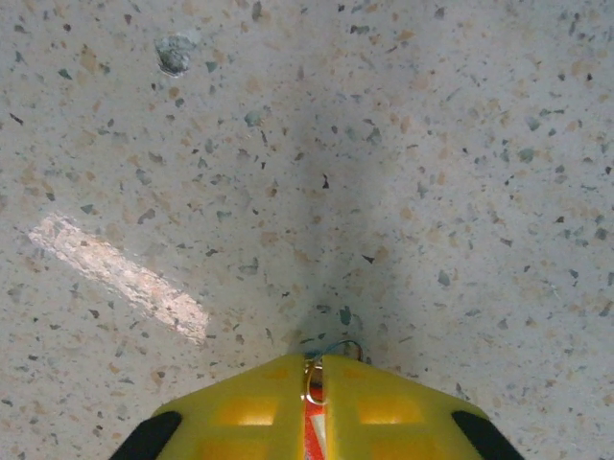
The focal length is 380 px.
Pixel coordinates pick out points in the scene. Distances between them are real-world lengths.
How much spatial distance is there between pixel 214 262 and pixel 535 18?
0.091 m

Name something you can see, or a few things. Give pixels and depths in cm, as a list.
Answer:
- key tag (312, 433): 10.1 cm
- beige table (384, 144): 8.6 cm

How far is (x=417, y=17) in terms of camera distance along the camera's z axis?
0.263 feet

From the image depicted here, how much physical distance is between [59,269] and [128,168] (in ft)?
0.102

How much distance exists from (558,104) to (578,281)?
0.045 m

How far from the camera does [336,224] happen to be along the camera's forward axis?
3.56 inches

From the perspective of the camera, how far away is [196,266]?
0.092 metres

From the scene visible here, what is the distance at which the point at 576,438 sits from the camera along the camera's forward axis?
0.107m

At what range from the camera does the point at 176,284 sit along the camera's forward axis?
0.305 feet

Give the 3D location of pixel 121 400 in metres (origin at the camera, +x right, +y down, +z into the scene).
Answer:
(-0.050, 0.045, 0.100)

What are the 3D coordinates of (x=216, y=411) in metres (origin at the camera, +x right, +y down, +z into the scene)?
(-0.016, 0.031, 0.065)

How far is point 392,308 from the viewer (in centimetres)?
9.6

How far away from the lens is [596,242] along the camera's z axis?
0.306 feet

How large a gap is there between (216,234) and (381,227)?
40 millimetres

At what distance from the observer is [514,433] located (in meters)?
0.106
